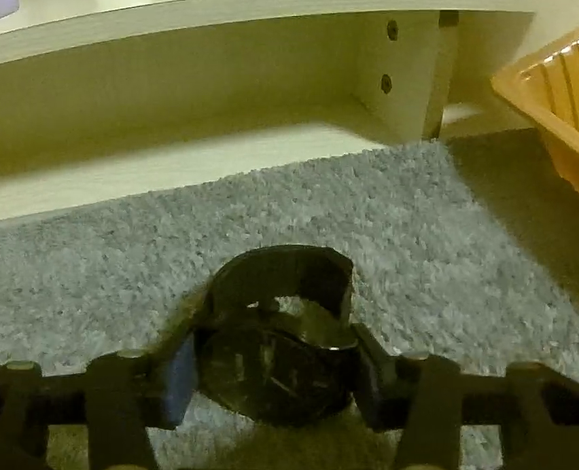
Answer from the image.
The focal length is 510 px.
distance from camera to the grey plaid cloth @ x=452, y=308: grey plaid cloth not visible
estimated 3D distance, the surface at x=292, y=350 to the surface at x=269, y=55: 21.6 cm
Distance (the grey rug @ x=18, y=283, the surface at x=452, y=168): 20.7 cm
